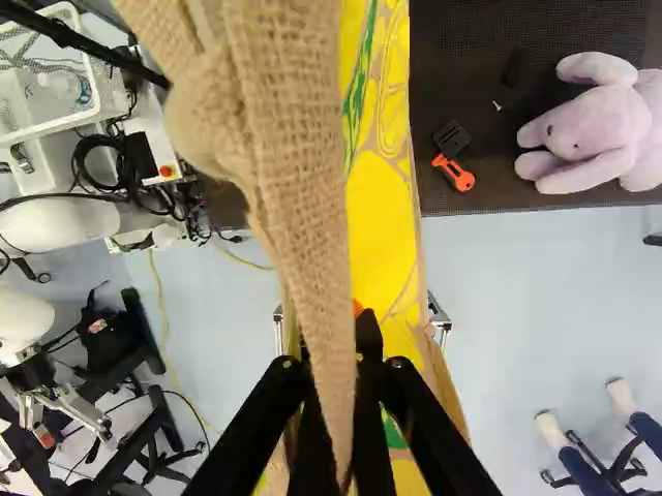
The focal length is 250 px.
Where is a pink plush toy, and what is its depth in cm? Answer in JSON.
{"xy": [601, 138], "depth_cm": 34.8}
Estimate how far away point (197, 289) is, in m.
1.36
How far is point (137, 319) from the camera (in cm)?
141.8
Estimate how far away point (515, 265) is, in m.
1.18
